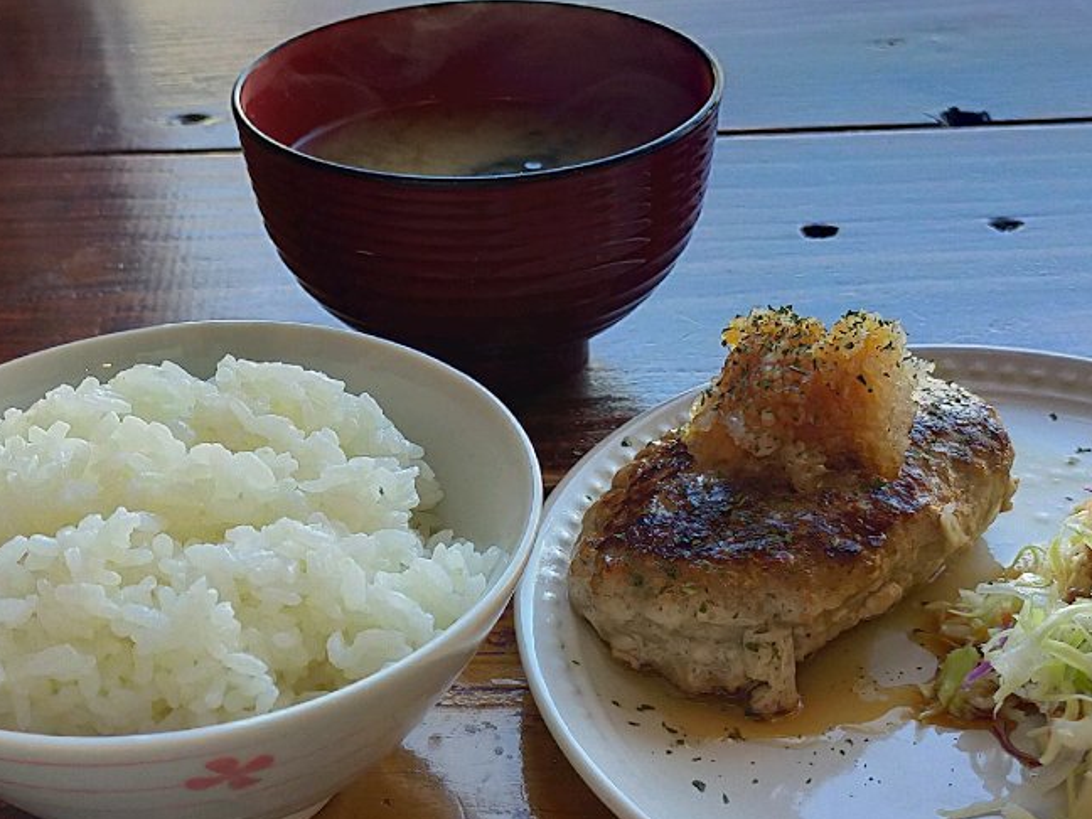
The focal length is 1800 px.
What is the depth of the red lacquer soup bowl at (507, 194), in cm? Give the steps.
Endpoints: (230, 103), (722, 103)
Real size ≈ 11.3 cm
Size in the image = 722 − 230 = 492 px
Depth = focal length × real size / size in the image = 1800 × 11.3 / 492 = 41.3 cm
